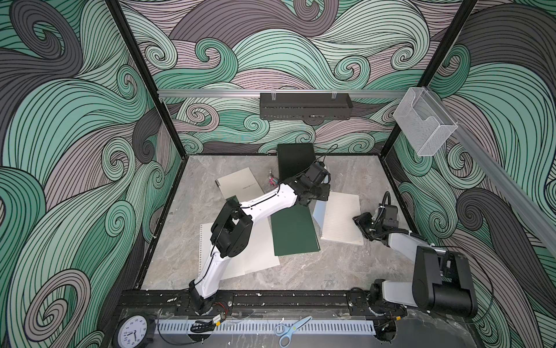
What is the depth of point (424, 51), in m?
0.850
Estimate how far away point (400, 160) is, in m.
1.121
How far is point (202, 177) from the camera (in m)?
1.136
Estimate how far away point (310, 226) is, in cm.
94.7
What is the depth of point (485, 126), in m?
0.677
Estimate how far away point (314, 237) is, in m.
0.914
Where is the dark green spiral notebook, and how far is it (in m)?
(294, 230), 0.931 m
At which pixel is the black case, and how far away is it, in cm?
(292, 157), 116.6 cm
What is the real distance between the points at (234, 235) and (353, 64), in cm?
83.7
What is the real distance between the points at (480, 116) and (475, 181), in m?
0.217
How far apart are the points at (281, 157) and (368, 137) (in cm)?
51.6
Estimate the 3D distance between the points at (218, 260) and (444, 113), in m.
0.939
